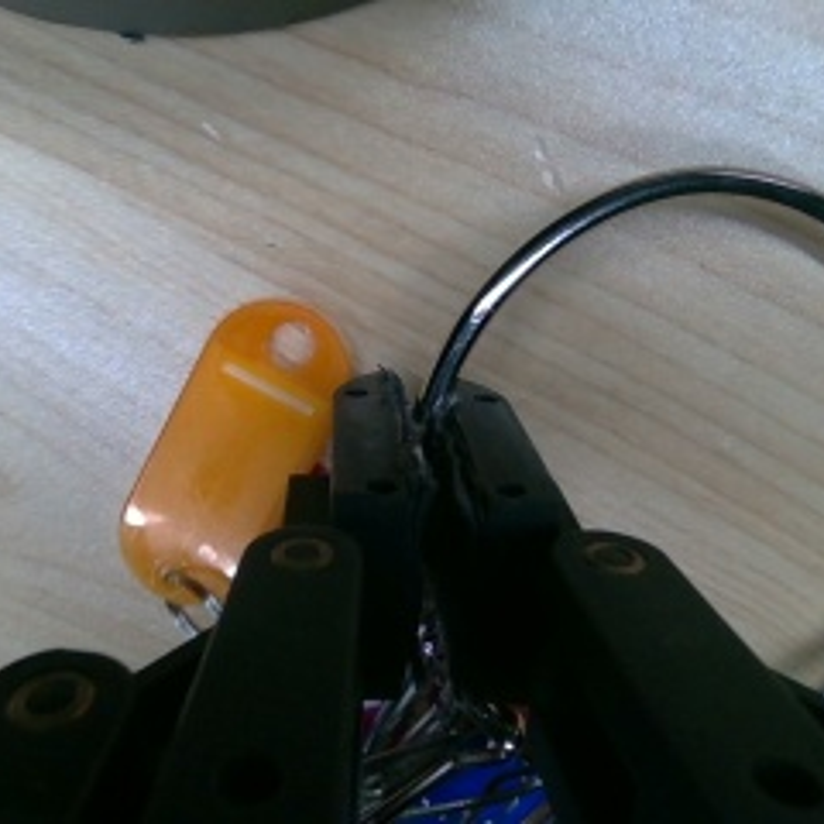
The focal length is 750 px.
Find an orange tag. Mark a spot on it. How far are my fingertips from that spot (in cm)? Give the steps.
Where the fingertips would meet: pixel (411, 455), depth ≈ 11.2 cm
Orange tag: pixel (248, 424), depth ≈ 10.1 cm
Forward = object depth − fingertip depth = 10.1 − 11.2 = -1.1 cm
Right of the fingertips ≈ -2.3 cm
Down from the fingertips ≈ -0.5 cm
Total distance = √(forward² + right² + down²) = √((-1.1)² + (-2.3)² + (-0.5)²) = 2.6 cm
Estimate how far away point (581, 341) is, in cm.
10.9
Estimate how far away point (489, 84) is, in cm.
10.0
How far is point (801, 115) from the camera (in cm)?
10.1
